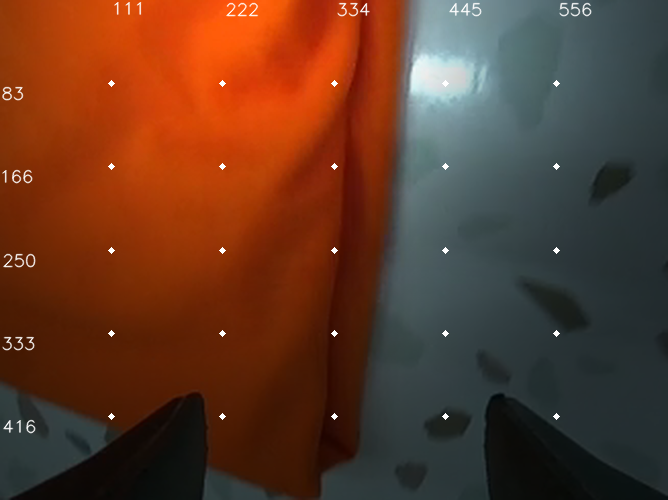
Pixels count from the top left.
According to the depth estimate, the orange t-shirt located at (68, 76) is 18.6 cm from the camera.
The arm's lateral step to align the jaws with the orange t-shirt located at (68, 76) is 6.5 cm to the left.
